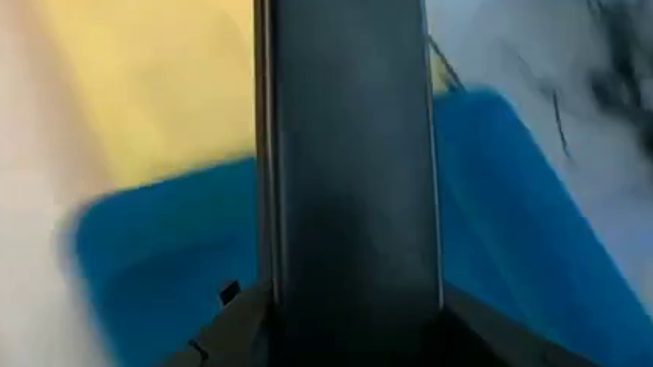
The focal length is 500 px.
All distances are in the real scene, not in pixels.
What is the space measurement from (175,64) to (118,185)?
3.52 inches

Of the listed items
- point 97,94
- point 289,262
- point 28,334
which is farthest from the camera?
point 97,94

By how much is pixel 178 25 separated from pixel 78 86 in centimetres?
7.9

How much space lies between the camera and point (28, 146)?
24.0cm

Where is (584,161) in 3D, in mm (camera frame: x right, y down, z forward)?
(231, -19, 455)

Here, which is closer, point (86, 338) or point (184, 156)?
point (86, 338)

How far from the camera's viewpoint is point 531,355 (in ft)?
0.226

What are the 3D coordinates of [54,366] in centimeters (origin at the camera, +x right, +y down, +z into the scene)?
(-11.7, 7.8, 20.0)

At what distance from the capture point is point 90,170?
247 millimetres

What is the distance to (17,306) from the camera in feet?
0.672

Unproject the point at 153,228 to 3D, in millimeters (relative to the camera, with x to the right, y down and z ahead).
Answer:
(-72, 19, 201)

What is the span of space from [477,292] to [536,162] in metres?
0.086

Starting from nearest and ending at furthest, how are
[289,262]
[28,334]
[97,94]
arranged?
[289,262], [28,334], [97,94]

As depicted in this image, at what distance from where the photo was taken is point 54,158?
0.243 m

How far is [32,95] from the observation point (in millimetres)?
254

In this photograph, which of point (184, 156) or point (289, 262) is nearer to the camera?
point (289, 262)

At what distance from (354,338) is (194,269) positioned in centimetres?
17.9

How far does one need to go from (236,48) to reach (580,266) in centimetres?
24.9

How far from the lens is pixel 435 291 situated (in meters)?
0.083

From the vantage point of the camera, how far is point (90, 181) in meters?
0.245

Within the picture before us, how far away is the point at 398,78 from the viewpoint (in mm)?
88

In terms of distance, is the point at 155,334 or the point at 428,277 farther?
the point at 155,334
